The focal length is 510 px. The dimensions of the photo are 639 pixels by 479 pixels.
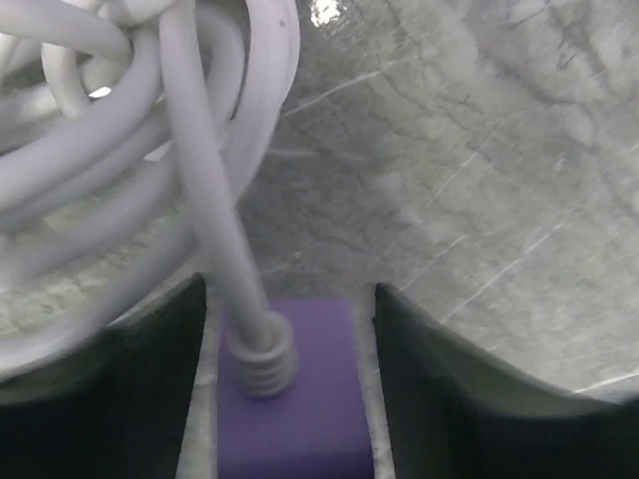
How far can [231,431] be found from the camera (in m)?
0.102

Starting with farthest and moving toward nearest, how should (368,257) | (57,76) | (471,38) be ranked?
(368,257), (471,38), (57,76)

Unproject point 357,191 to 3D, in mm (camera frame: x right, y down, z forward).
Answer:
(12, -16, 167)

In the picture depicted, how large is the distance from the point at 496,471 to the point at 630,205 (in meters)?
0.159

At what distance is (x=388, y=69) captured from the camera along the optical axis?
15.1cm

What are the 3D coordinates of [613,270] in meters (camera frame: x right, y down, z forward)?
(0.110, 0.011, 0.191)

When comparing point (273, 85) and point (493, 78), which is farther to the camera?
point (493, 78)

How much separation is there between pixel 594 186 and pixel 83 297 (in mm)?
179

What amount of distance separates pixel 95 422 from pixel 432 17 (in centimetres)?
13.3

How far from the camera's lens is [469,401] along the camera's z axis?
0.066 metres

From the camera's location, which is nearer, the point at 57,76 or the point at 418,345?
the point at 418,345

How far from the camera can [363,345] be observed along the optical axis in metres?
0.194

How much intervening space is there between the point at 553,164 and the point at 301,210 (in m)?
0.085

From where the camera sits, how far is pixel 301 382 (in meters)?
0.111

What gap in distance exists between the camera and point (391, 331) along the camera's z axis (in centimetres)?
11.7

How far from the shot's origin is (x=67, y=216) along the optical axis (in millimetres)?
157

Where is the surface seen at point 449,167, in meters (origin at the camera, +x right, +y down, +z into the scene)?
(0.042, -0.024, 0.166)

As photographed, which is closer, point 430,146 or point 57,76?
point 57,76

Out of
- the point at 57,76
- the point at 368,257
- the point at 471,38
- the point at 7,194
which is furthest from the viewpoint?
the point at 368,257

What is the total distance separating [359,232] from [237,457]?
0.302 ft

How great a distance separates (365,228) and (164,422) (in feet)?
0.297

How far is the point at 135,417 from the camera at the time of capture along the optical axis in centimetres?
9.3

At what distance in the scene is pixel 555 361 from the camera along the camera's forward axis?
20.8 centimetres
